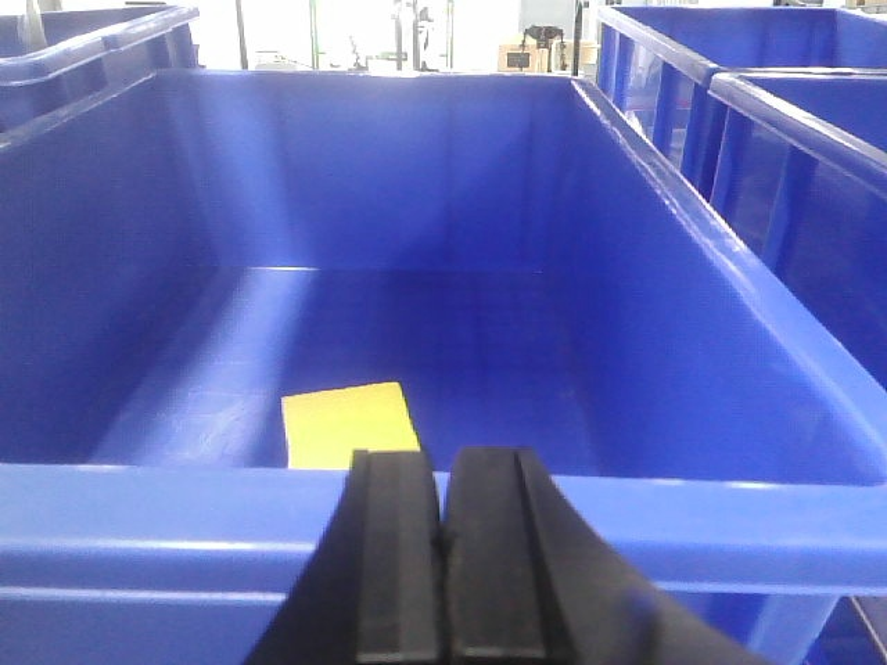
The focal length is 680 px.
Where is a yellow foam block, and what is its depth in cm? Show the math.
Position in the image: (330, 423)
Edge pixels: (287, 436), (409, 419)
Size in pixels = sqrt((409 - 287)**2 + (436 - 419)**2) = 123 px
Actual size ~ 5.7 cm
Distance from the camera = focal length * actual size / size in pixels = 680 * 5.7 / 123 = 31.5 cm
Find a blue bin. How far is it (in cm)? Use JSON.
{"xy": [254, 238], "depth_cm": 58.9}
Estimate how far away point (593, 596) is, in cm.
7.5
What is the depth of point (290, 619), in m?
0.076
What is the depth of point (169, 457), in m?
0.387
